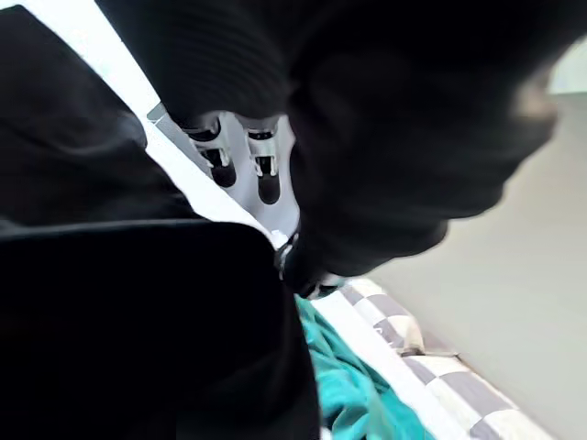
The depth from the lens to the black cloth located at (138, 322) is nine centimetres.
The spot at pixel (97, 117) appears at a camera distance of eighteen centimetres.
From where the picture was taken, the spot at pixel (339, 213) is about seven centimetres away.
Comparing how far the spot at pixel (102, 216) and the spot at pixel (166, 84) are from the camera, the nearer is the spot at pixel (166, 84).
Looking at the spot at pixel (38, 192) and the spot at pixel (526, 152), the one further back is the spot at pixel (38, 192).
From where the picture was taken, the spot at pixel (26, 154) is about sixteen centimetres away.
